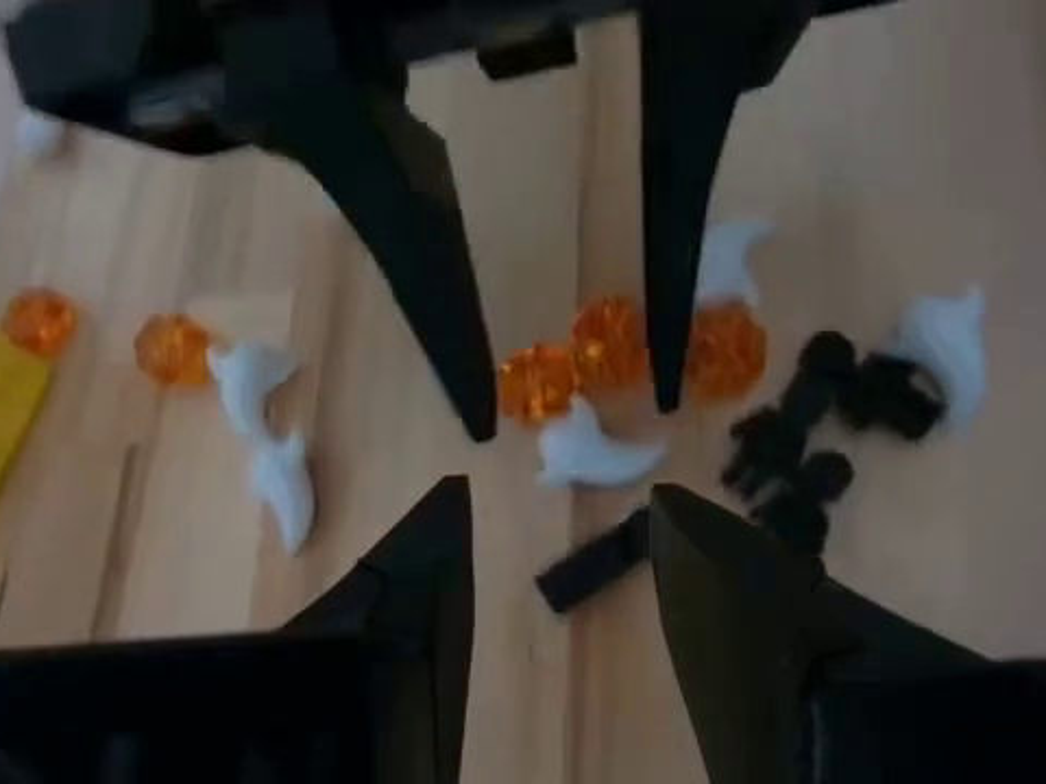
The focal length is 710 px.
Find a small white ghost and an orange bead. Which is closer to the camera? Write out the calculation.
Small white ghost: at (587, 458), depth ≈ 18.0 cm
Orange bead: at (171, 340), depth ≈ 21.7 cm
Depths: 18.0 < 21.7
Closer: small white ghost
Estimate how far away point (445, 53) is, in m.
0.140
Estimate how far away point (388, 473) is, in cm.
20.1
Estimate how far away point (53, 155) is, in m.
0.270
